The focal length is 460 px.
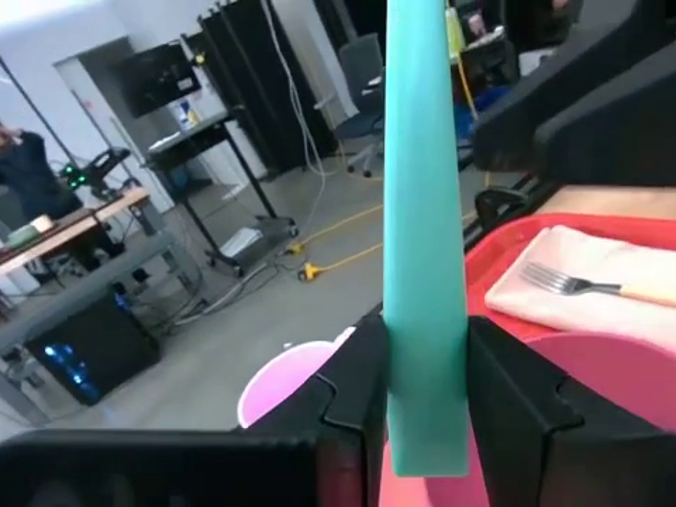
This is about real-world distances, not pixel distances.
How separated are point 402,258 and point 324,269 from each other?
9.060 ft

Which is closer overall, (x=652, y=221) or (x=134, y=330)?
(x=652, y=221)

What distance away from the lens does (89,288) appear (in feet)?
9.056

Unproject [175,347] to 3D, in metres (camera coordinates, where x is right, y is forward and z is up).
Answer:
(-0.998, 2.860, -0.579)

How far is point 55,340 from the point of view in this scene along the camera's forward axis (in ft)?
8.739

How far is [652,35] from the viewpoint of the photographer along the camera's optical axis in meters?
0.126

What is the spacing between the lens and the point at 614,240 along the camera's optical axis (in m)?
0.435

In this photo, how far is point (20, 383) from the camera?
2.934m

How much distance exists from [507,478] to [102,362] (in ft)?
10.198

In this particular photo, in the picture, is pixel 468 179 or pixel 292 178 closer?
pixel 468 179

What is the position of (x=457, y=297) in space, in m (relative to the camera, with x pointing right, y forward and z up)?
(0.026, 0.099, -0.010)

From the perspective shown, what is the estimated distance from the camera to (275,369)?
0.366 metres

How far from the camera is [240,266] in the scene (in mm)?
3377

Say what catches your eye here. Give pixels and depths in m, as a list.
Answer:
- fork (672, 293): 0.343 m

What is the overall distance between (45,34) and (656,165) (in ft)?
17.514

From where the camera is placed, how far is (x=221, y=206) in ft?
15.902

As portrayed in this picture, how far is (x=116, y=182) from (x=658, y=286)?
3559mm

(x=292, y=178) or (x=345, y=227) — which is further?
(x=292, y=178)
